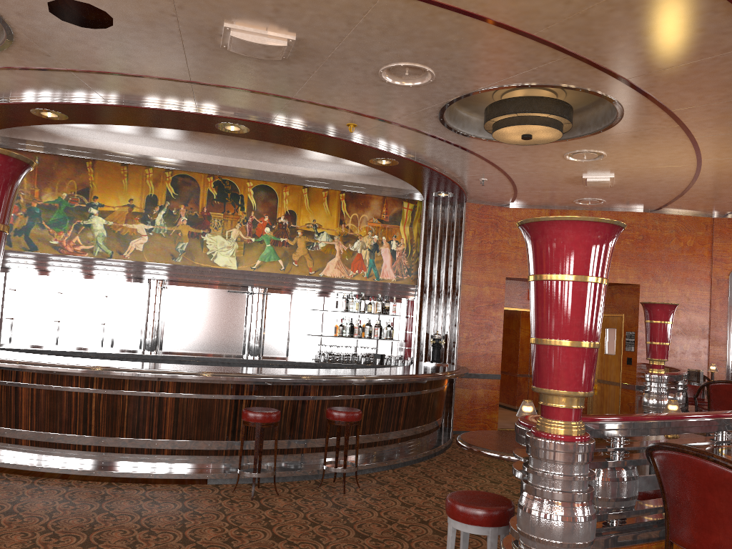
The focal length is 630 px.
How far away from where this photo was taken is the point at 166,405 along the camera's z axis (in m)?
5.97

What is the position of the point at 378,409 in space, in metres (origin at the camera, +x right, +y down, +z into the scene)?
(0.14, 1.40, 7.04)

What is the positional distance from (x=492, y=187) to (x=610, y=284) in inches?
109

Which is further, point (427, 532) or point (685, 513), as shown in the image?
point (427, 532)

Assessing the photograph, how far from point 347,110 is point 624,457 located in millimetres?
4225

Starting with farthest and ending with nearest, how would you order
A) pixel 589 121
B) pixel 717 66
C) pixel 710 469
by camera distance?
pixel 589 121 → pixel 717 66 → pixel 710 469

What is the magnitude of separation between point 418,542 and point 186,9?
4109 mm

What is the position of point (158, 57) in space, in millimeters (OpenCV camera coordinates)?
(-1659, -1803, 5063)

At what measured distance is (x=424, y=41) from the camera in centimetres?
445

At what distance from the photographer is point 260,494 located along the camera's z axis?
5715 millimetres

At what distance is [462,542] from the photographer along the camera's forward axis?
336 centimetres

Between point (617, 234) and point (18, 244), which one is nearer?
point (617, 234)

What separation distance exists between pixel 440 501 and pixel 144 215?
18.3 feet

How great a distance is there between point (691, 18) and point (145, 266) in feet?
23.2

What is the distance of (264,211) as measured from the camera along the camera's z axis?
922 cm

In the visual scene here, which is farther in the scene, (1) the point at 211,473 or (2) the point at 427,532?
(1) the point at 211,473

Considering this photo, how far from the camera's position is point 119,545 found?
429 cm

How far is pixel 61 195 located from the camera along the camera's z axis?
8.45 meters

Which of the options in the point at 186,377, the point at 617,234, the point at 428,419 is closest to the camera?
the point at 617,234

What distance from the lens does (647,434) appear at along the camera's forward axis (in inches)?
114

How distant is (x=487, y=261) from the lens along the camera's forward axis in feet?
32.4

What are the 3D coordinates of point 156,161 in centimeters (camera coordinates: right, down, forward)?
(-289, -168, 874)

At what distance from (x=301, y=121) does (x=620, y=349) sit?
647cm
